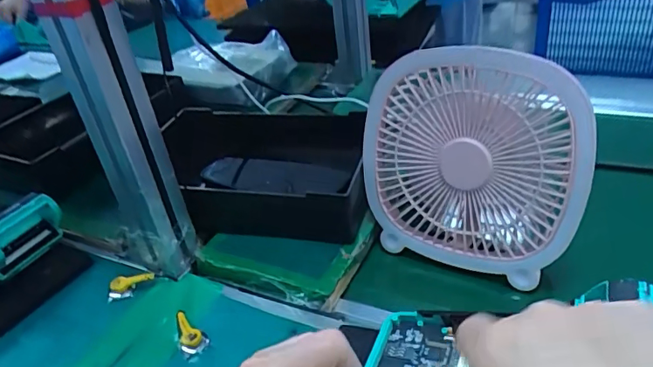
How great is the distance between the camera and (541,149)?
0.391 metres

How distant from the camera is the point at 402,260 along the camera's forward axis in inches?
19.13

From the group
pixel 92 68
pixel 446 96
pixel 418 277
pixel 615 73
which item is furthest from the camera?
pixel 615 73

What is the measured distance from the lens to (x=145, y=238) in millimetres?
465

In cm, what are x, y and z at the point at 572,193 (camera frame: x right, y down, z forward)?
(19.2, 0.8, 39.3)

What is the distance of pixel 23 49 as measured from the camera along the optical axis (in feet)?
3.762

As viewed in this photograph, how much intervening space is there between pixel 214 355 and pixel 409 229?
0.684 feet

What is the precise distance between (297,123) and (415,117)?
217mm

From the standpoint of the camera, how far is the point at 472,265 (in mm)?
449

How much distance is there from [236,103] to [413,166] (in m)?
0.367

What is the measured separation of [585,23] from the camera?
2.541 metres

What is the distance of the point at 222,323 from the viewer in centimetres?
43.7

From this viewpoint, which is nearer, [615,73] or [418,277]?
[418,277]

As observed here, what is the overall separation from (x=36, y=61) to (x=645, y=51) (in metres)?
2.520

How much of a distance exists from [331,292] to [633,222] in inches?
15.04

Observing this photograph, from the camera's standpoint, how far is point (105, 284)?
479mm

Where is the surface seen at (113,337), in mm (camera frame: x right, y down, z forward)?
(-189, 137, 448)

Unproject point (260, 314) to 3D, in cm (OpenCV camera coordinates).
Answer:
(-5.8, 11.4, 44.2)

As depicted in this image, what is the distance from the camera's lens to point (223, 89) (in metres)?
0.734

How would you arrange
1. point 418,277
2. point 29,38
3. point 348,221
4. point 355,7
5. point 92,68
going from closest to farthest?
point 92,68 < point 418,277 < point 348,221 < point 355,7 < point 29,38

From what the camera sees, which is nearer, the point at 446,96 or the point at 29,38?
the point at 446,96

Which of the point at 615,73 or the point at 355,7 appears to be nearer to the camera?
the point at 355,7

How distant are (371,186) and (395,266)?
82mm
